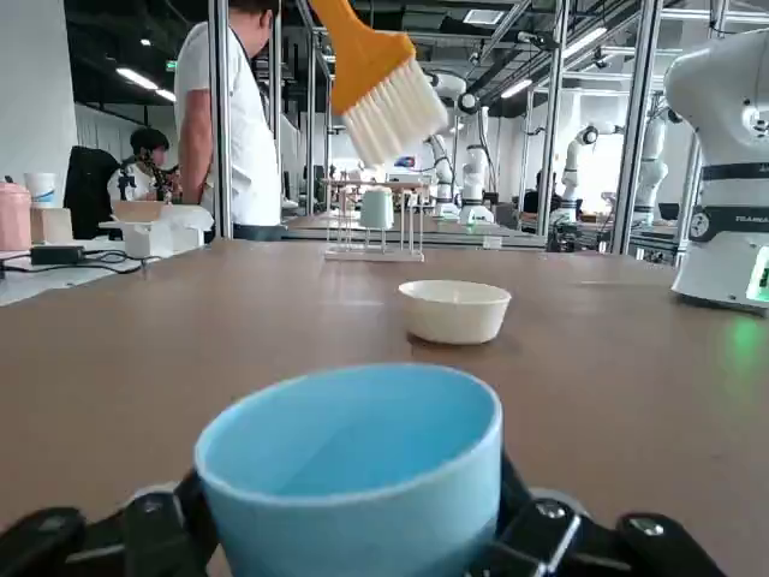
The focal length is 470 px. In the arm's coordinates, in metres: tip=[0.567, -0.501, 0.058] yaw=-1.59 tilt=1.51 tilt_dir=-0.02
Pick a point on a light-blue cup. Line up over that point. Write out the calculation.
Light-blue cup: pixel (355, 463)
Going straight down, the gripper lands at: (361, 446)
Error right in the image ~ -0.001 m
Error up in the image ~ -0.008 m
Image right, in the arm's axes = (cos(yaw), sin(yaw)) = (cos(-1.59), sin(-1.59)) = (-0.019, -1.000)
Image up, in the arm's axes = (-sin(yaw), cos(yaw)) = (1.000, -0.019)
Move = error right * image right + error up * image up = -0.001 * (-0.019, -1.000) + (-0.008) * (1.000, -0.019) = (-0.008, 0.001) m
Target = tip + move = (0.567, -0.501) + (-0.008, 0.001) = (0.559, -0.500) m
Length of the move = sqrt((-0.008)**2 + 0.001**2) = 0.008 m
Already lined up (within 0.02 m)? 0.008 < 0.02, so yes
